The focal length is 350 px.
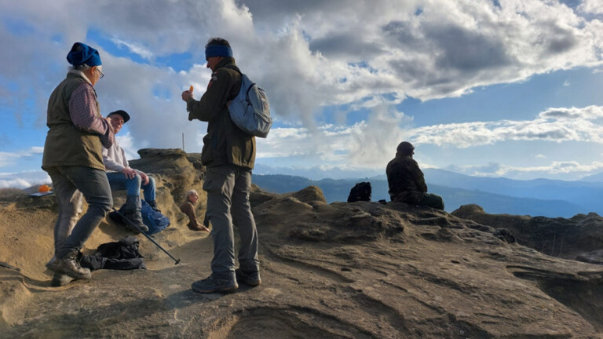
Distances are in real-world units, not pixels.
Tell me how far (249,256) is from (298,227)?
3.27 m

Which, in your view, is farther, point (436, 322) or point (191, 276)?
point (191, 276)

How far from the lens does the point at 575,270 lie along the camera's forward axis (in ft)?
20.1

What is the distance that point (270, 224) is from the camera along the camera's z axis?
324 inches

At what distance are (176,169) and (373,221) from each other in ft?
28.3

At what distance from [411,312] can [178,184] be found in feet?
37.1

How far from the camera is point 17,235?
5184 millimetres

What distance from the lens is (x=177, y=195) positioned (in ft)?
44.9

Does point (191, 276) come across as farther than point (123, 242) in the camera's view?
No

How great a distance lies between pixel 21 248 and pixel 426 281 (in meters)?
5.69

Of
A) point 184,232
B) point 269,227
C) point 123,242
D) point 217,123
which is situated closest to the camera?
point 217,123

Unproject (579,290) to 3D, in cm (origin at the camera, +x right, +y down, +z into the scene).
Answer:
(454, 199, 572)

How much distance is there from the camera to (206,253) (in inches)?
275

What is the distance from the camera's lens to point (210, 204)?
159 inches

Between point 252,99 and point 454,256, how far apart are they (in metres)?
4.99

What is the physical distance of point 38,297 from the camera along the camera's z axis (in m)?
3.71

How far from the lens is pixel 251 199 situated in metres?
12.2

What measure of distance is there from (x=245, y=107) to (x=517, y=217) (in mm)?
13880

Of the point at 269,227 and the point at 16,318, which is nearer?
the point at 16,318

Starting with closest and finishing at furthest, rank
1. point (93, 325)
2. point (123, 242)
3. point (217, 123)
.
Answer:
point (93, 325), point (217, 123), point (123, 242)

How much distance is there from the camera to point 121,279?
450 centimetres

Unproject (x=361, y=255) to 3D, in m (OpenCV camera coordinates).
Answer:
(1.06, 1.52, 6.17)

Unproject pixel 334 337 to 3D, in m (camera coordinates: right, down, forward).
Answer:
(0.32, 1.63, 3.37)
